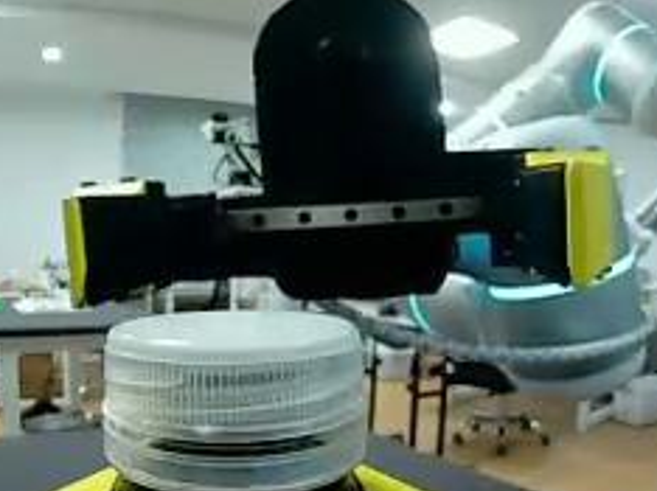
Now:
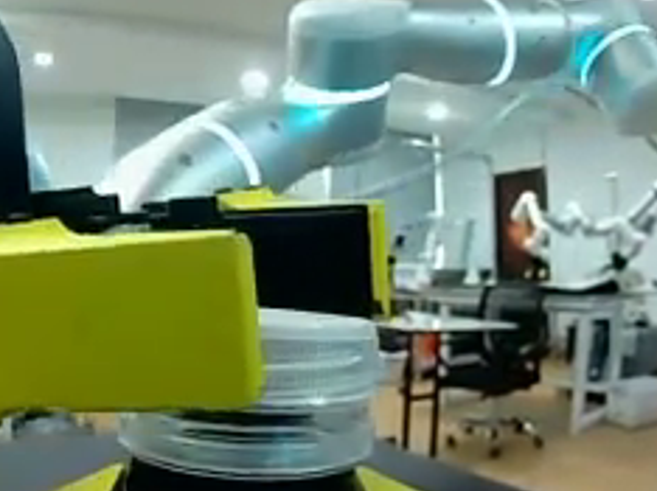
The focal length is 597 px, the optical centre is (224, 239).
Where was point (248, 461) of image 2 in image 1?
moved
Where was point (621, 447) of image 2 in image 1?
[628, 445]
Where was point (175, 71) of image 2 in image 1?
[182, 66]
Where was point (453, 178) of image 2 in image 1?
hidden
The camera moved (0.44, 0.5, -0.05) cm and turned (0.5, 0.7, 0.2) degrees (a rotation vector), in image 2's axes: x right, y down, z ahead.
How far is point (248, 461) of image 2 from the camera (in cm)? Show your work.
In image 1: it moved, so can't triangulate
Depth by eye ≈ 8.6 cm
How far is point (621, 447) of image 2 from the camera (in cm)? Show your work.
In image 1: (628, 445)
Lens distortion: too large to triangulate
Depth by eye ≈ 261.0 cm
